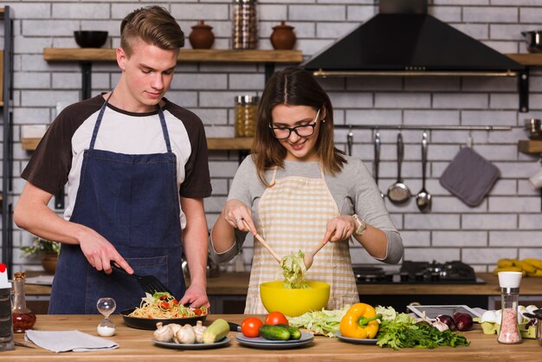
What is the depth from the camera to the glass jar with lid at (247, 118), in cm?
491.4
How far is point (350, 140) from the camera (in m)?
5.160
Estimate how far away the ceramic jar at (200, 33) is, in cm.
494.5
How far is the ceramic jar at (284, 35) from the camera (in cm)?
498.0
